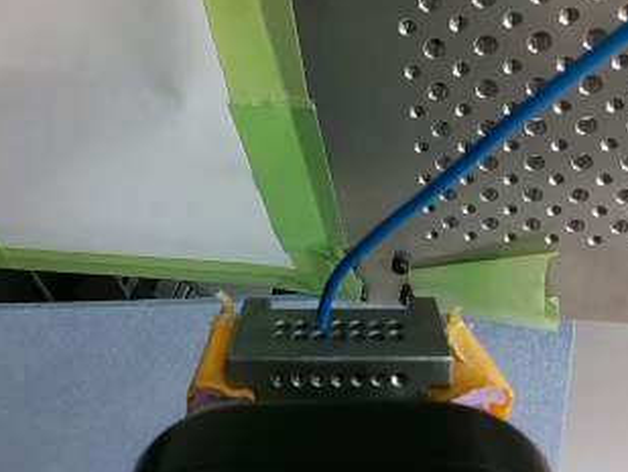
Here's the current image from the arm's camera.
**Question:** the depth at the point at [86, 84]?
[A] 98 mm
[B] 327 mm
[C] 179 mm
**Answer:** [B]

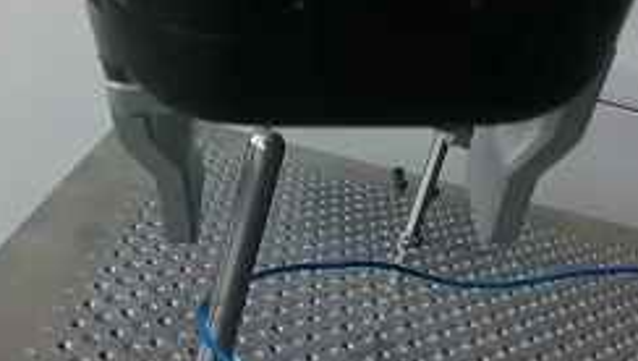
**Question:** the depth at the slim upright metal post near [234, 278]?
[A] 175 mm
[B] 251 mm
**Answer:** [B]

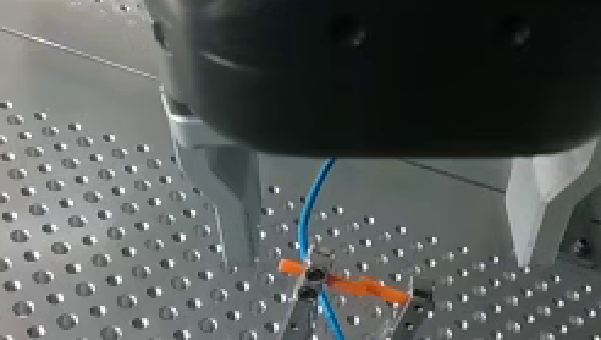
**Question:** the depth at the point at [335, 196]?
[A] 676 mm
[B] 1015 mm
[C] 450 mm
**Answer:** [C]

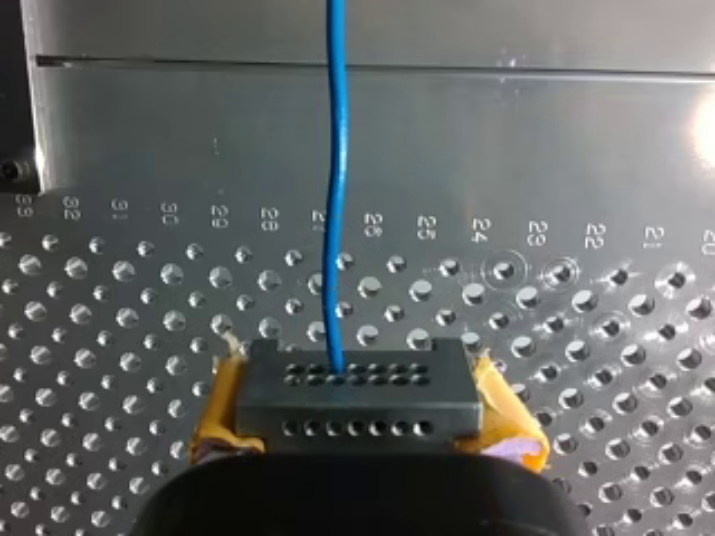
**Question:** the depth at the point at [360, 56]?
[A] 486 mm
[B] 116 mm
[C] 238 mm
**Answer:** [C]

